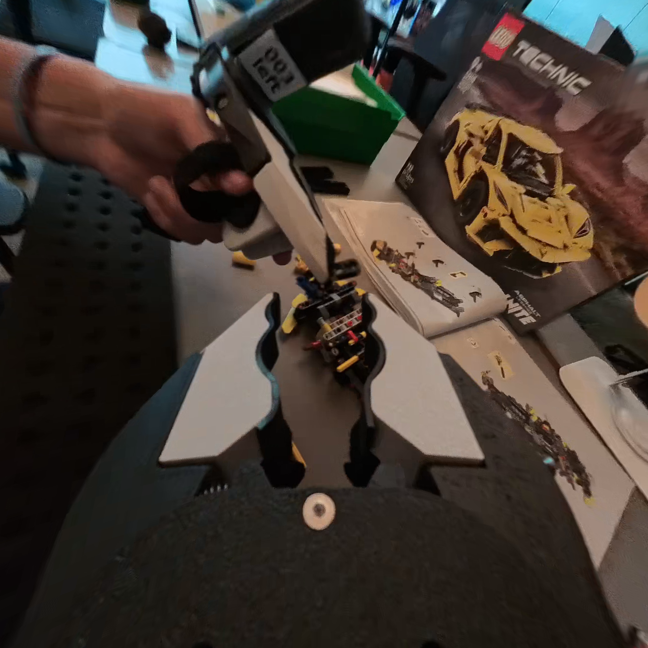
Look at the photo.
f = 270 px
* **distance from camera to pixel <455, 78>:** 103.6 centimetres
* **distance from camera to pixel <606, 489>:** 31.2 centimetres
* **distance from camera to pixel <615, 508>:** 30.1 centimetres
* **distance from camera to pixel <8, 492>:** 13.6 centimetres
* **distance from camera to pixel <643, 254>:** 30.4 centimetres
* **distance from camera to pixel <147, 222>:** 21.2 centimetres
